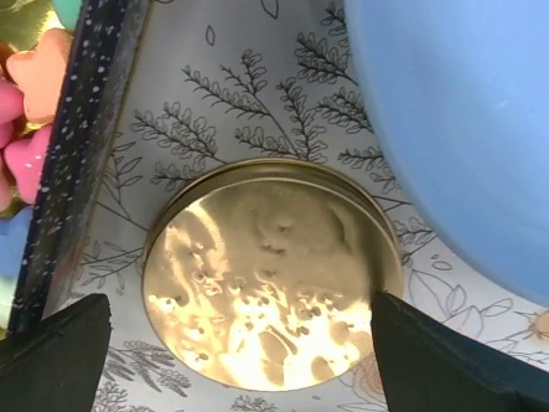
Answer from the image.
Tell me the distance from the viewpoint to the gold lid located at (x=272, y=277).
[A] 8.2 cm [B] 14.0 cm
B
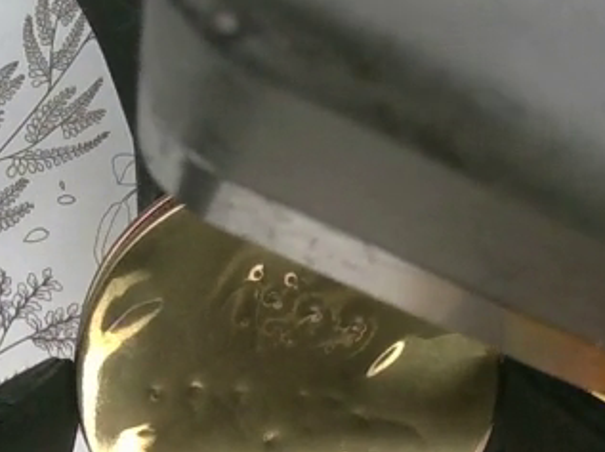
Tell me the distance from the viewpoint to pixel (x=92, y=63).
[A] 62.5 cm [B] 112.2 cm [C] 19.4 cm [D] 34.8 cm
C
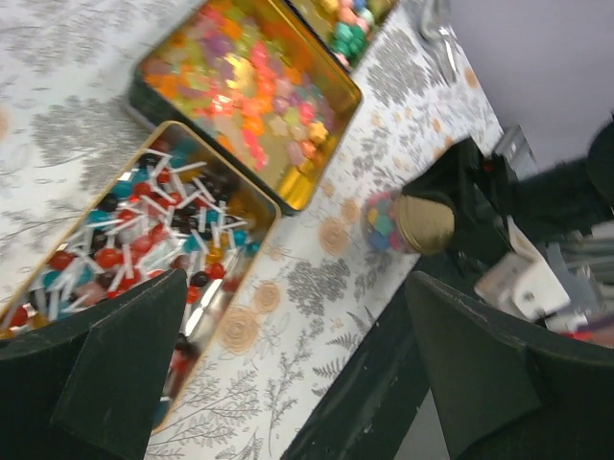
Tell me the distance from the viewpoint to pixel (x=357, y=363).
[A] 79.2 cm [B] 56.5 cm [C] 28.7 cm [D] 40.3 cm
D
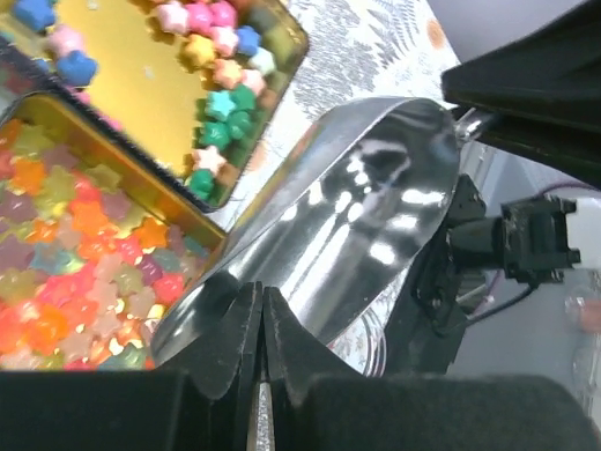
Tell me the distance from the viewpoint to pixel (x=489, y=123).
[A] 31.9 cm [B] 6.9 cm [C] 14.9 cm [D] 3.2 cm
C
